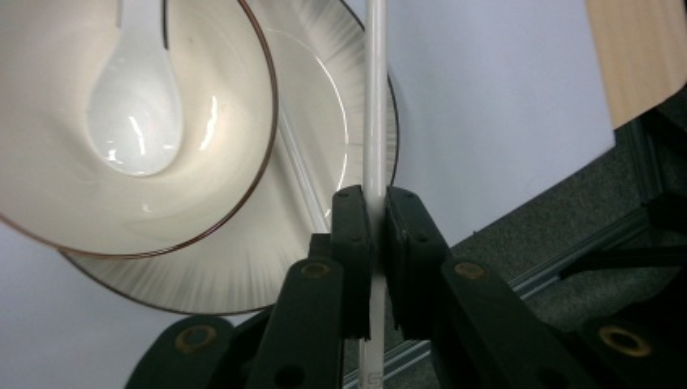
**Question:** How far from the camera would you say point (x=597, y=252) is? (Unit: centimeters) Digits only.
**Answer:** 101

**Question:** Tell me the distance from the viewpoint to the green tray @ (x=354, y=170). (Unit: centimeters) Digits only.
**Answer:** Green tray not visible.

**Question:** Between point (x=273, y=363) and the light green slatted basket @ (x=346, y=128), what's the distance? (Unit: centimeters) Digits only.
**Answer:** Not visible.

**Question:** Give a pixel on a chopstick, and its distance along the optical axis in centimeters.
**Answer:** (x=375, y=122), 10 centimeters

